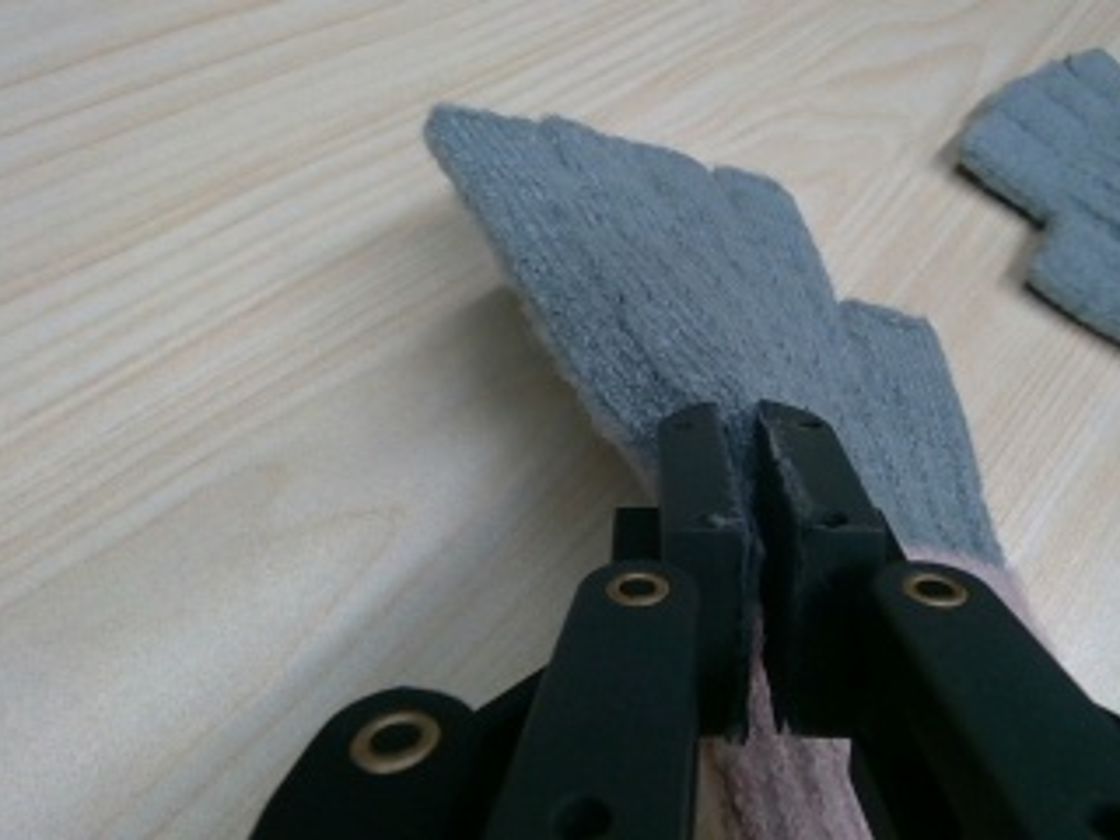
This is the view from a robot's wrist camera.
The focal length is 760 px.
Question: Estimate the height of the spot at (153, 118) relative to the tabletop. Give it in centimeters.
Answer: 0.0 cm

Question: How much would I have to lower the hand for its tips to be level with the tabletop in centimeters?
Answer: 4.0 cm

